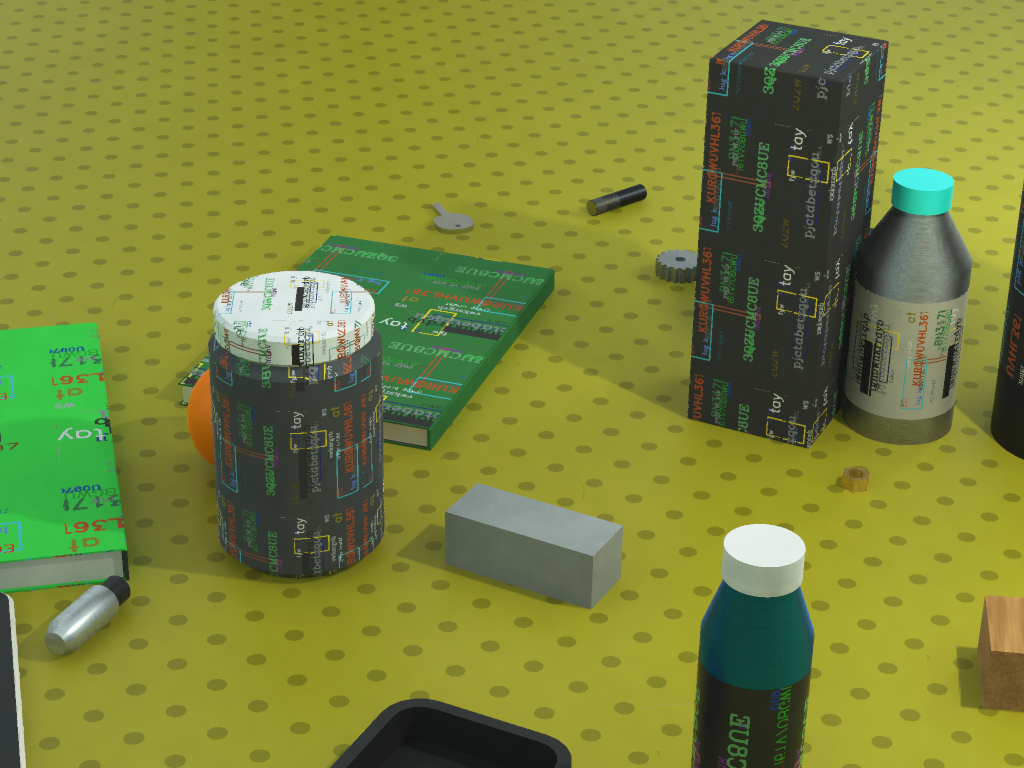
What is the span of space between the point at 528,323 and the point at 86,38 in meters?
0.594

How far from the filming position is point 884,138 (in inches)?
59.27

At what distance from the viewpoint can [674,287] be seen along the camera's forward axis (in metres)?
1.283

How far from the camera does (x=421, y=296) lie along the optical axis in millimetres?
1235

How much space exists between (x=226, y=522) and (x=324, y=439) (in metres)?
0.072

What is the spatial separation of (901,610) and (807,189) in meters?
0.212

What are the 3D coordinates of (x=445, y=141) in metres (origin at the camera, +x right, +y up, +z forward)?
(-0.046, 0.167, 1.486)

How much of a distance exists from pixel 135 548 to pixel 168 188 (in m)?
0.441

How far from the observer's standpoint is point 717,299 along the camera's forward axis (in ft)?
3.607

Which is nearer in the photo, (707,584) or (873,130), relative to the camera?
(707,584)

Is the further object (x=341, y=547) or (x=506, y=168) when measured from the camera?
(x=506, y=168)

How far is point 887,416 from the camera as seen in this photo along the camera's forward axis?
1.111 metres

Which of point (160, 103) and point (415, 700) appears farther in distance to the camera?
point (160, 103)

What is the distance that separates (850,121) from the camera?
104.5 cm

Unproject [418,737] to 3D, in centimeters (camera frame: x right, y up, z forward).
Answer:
(-3.8, -14.4, 88.3)

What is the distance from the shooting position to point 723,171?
1068 millimetres

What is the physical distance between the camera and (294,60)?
162.9 centimetres
